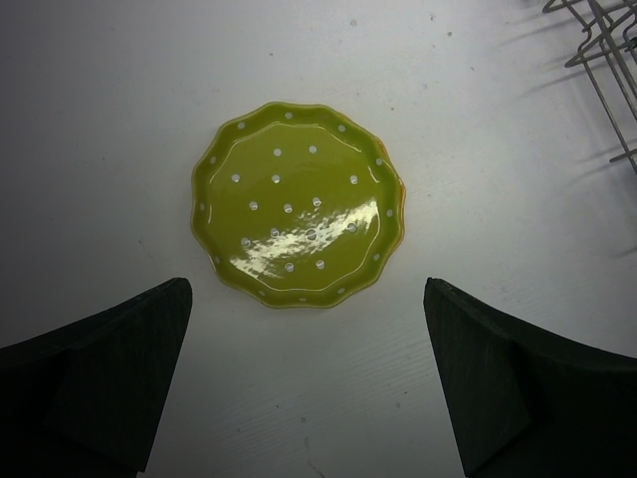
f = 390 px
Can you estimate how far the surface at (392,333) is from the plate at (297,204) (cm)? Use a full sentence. The surface at (392,333) lies at a distance from the plate at (297,204) of about 15.6 centimetres.
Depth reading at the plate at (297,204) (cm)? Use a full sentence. The plate at (297,204) has a depth from the camera of 36.3 centimetres.
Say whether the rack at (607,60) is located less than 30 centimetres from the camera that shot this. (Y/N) N.
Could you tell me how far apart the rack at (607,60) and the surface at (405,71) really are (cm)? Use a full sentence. The distance separating the rack at (607,60) and the surface at (405,71) is roughly 23.4 centimetres.
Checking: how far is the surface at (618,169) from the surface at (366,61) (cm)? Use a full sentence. As the crow flies, the surface at (618,169) to the surface at (366,61) is 29.9 centimetres.
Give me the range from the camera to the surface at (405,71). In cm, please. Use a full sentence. In camera coordinates, the surface at (405,71) has a depth of 41.8 centimetres.
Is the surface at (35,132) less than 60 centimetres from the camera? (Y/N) Y.
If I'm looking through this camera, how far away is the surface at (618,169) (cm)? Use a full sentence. Looking through the camera, the surface at (618,169) is about 42.0 centimetres away.
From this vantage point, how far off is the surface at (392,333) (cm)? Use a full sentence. From the look of it, the surface at (392,333) is 38.2 centimetres from the camera.
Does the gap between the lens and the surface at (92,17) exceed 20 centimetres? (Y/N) Y.
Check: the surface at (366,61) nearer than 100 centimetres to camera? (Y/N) Y.
